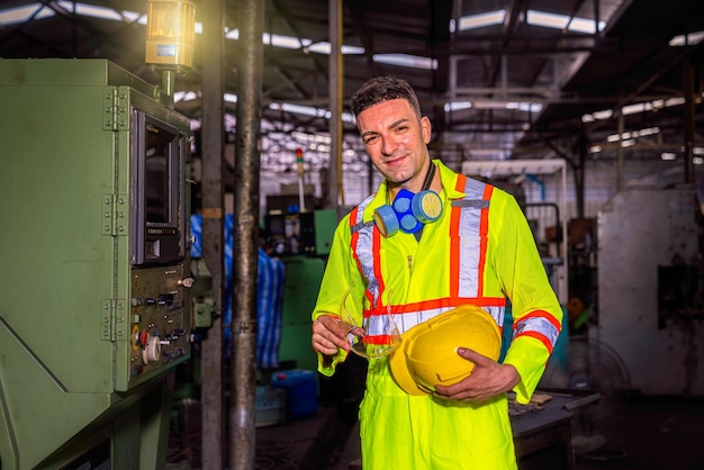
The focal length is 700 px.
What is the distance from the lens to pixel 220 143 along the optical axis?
3.37 m

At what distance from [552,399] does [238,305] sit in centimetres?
161

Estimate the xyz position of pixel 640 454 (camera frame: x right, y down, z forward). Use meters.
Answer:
(2.06, 1.57, 5.00)

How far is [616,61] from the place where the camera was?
30.9ft

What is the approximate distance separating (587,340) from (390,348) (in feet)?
12.9

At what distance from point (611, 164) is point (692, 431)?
713 inches

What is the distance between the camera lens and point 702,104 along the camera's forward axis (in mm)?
13633

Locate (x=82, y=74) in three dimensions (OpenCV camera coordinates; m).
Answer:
(-0.85, -0.50, 2.20)

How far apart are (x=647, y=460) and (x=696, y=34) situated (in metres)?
6.16

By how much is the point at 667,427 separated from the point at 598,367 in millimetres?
1068

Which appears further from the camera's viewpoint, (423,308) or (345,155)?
(345,155)

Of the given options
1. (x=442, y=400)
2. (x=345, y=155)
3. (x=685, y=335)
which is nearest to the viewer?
(x=442, y=400)

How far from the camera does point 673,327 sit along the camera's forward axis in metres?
6.55

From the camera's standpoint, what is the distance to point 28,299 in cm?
219

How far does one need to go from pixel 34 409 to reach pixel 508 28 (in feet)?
28.5

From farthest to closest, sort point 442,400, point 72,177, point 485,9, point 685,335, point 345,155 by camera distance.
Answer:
1. point 345,155
2. point 485,9
3. point 685,335
4. point 72,177
5. point 442,400

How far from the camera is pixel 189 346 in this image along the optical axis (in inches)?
113

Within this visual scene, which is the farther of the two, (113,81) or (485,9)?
(485,9)

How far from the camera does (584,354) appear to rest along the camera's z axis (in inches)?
207

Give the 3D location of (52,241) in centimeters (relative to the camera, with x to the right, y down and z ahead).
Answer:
(-94, 2, 219)

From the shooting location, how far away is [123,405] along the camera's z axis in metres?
2.50

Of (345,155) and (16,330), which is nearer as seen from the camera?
(16,330)

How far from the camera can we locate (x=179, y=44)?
283cm
